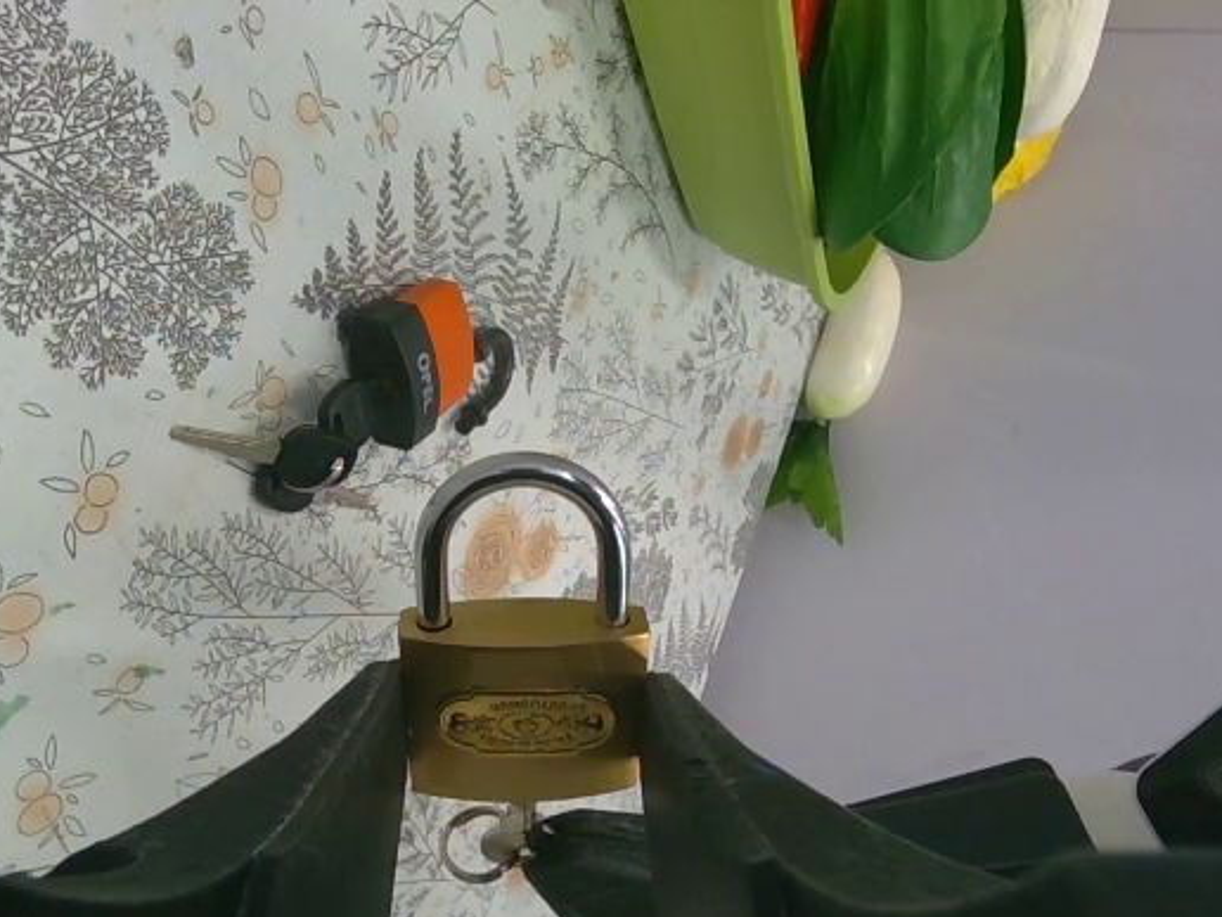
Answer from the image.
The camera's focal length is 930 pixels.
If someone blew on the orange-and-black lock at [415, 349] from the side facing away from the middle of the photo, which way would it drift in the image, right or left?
right
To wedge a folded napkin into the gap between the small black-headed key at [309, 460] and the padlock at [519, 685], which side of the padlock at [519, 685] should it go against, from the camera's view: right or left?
left
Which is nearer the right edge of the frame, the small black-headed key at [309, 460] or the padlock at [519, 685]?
the padlock
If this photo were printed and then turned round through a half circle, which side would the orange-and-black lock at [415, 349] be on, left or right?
right
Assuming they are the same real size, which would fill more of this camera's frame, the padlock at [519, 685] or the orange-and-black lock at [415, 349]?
the padlock
